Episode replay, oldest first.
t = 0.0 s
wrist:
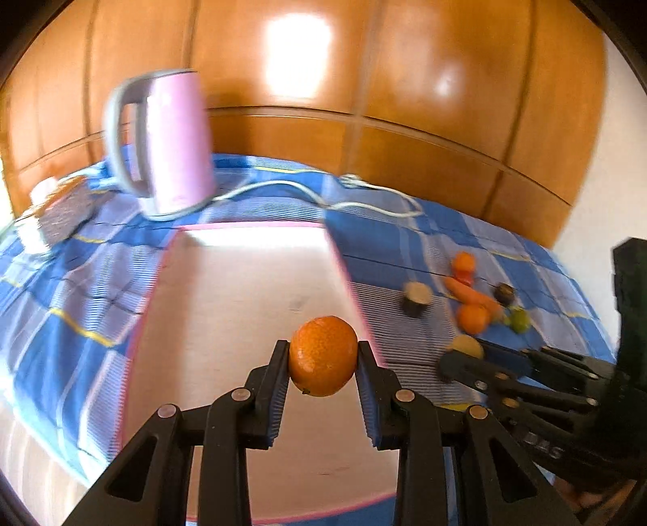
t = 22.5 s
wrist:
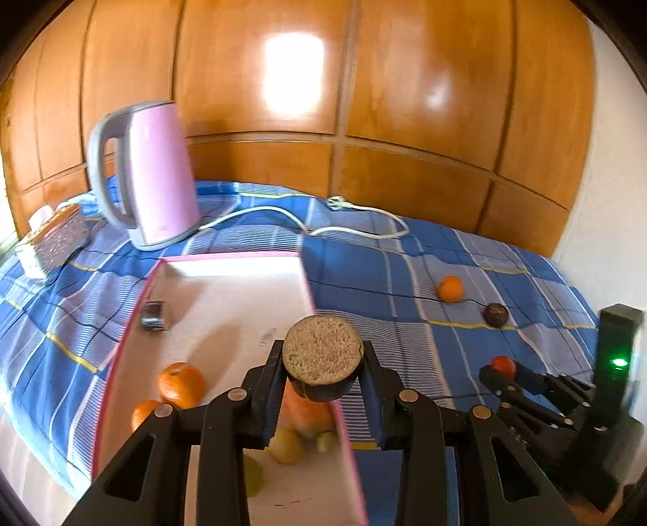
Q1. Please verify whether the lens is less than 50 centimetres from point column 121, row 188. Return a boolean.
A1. true

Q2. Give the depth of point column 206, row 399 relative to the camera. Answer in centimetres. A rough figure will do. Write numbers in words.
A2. eighteen centimetres

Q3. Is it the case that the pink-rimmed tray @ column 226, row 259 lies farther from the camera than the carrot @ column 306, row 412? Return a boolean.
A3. true

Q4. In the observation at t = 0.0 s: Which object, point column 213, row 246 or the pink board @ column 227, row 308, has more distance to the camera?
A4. point column 213, row 246

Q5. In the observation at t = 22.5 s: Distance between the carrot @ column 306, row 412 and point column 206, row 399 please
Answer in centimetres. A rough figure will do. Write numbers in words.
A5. nine centimetres

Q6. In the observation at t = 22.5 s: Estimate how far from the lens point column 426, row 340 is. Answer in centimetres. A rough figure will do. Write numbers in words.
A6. twenty-six centimetres

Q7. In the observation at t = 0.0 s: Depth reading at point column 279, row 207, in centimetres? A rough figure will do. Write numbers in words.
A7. thirty-six centimetres

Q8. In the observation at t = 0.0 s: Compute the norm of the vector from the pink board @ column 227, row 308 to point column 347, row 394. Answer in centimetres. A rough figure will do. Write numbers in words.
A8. fourteen centimetres

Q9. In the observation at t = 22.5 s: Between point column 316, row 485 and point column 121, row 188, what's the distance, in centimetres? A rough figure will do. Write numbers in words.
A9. forty-three centimetres

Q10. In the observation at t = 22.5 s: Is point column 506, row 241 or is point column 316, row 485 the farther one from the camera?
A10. point column 506, row 241

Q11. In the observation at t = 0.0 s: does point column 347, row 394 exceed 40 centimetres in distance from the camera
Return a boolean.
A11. false

